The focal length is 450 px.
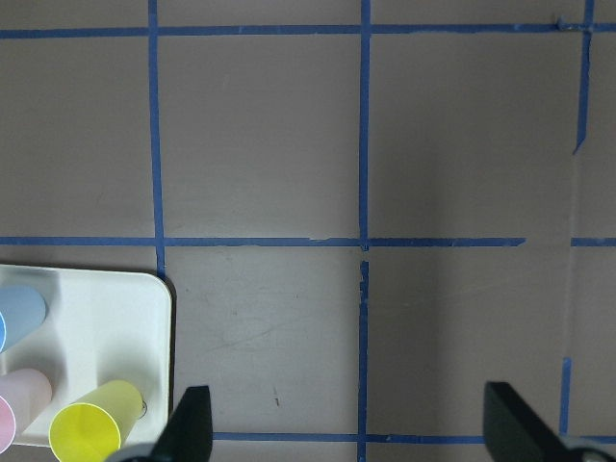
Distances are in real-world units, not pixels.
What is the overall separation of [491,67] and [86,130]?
45.4cm

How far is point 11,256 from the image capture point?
533 millimetres

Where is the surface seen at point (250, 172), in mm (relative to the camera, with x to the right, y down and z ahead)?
(-74, -68, 511)

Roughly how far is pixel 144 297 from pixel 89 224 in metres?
0.106

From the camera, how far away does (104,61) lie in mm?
495

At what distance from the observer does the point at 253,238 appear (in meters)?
0.522

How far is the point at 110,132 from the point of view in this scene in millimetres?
508

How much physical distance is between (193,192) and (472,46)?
1.134 feet

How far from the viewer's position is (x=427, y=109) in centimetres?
49.6

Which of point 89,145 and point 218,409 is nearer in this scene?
point 89,145

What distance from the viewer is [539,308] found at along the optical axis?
0.526 meters

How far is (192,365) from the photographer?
0.546 meters

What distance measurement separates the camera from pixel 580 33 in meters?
0.480

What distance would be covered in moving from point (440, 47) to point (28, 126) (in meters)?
0.467

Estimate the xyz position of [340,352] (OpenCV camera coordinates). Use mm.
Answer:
(29, 144, 540)

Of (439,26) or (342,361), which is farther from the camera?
(342,361)

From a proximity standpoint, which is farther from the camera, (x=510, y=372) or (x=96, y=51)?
(x=510, y=372)

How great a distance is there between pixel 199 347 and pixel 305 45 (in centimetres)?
36.9

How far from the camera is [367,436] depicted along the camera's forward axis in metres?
0.554

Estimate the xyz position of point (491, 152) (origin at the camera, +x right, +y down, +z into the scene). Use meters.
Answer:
(0.195, -0.089, 0.502)

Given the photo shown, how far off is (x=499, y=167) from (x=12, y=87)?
1.813 ft
